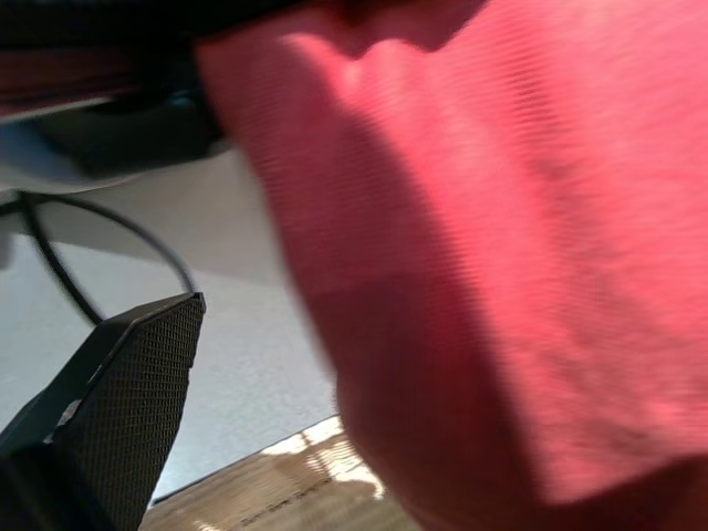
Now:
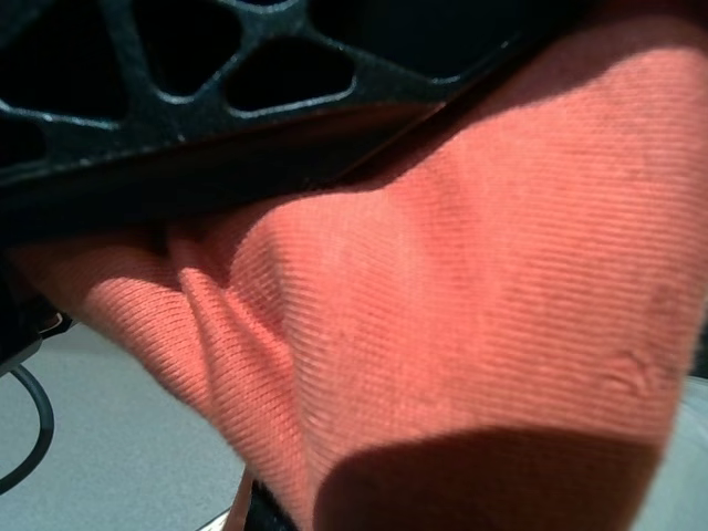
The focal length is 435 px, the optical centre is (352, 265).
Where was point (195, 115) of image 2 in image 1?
out of view
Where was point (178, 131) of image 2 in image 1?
out of view
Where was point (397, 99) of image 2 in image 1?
out of view
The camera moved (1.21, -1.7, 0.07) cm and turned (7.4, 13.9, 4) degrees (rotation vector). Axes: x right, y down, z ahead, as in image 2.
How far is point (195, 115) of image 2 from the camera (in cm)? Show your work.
Match in image 1: out of view, so can't triangulate
Depth ≈ 6.9 cm
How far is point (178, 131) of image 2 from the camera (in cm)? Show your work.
Match in image 1: out of view, so can't triangulate
Depth ≈ 6.9 cm
